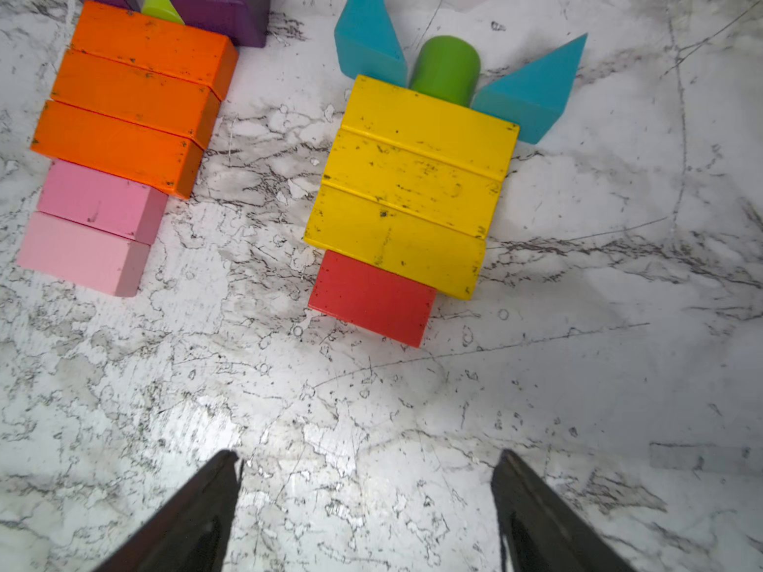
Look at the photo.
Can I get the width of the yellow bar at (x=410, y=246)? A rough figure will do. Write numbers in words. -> Three centimetres
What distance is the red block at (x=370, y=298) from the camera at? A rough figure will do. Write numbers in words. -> Seventeen centimetres
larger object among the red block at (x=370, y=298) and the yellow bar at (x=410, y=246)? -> The yellow bar
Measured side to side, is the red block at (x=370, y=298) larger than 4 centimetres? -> No
